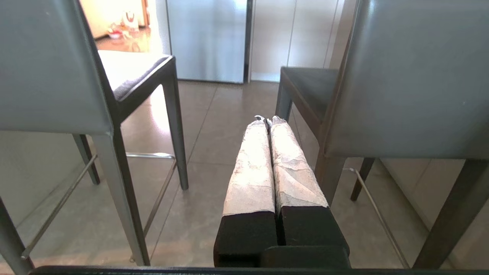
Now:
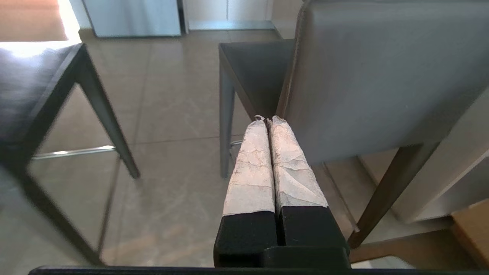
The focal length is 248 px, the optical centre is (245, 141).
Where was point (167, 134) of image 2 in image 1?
[218, 158]
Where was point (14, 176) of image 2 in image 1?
[112, 120]
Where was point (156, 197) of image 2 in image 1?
[199, 209]
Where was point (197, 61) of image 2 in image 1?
[254, 104]
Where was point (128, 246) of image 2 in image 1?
[166, 248]
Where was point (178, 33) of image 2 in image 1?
[241, 80]
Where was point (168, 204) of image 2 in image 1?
[209, 218]
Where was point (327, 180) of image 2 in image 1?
[377, 225]
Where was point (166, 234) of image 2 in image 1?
[203, 244]
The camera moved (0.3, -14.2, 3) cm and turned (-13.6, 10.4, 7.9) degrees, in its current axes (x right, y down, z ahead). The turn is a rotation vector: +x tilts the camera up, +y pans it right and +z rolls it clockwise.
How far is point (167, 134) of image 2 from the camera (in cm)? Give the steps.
Same point in image 1: (218, 158)
Lens distortion: small
With the camera's turn undone = (218, 158) rotated by (13.6, -10.4, -7.9) degrees = (169, 105)
Shift in y = 105 - 134 = -29 px
Pixels from centre = 105 - 141 = -36 px
Depth = (focal length * move down - pixels from centre * move ahead) / shift = (248 * (-14.2) - (-36) * 3) / (-29) = (-3521.6 - (-108)) / (-29) = -3413.6 / (-29) = 117.7 cm
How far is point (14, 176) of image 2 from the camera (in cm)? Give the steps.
Same point in image 1: (112, 120)
Lens distortion: too large to triangulate
Depth ~ 33.5 cm
